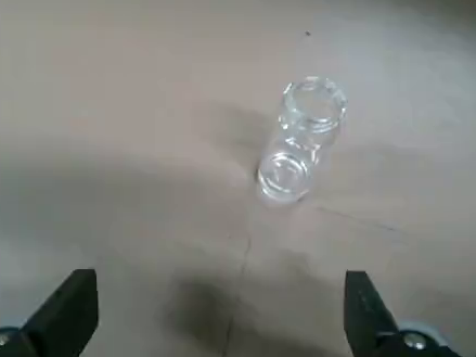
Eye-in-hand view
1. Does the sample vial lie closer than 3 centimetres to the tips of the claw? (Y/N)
N
